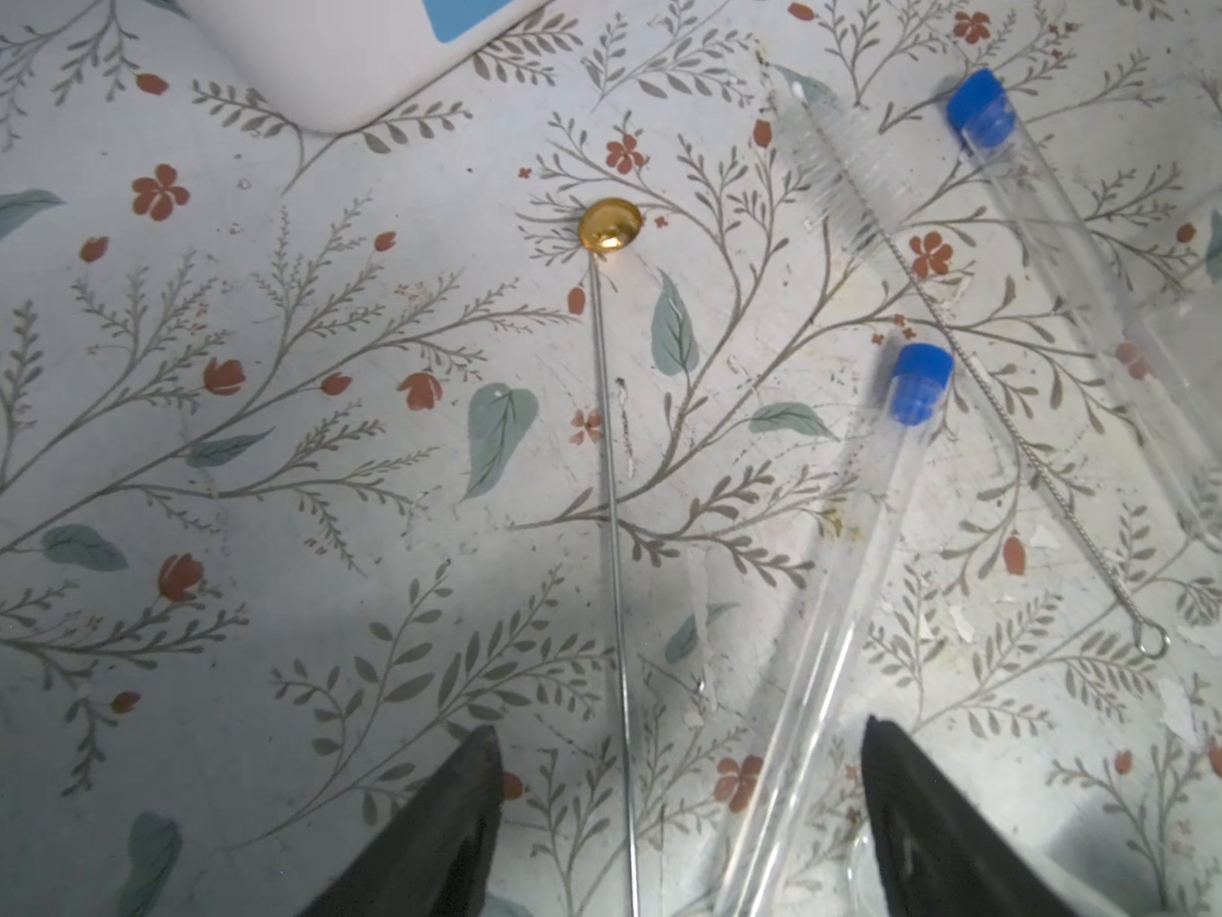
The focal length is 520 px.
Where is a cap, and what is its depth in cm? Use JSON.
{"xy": [980, 109], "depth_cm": 17.0}
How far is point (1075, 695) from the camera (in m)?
0.15
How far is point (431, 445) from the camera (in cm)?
15.0
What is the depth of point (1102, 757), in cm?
14.7
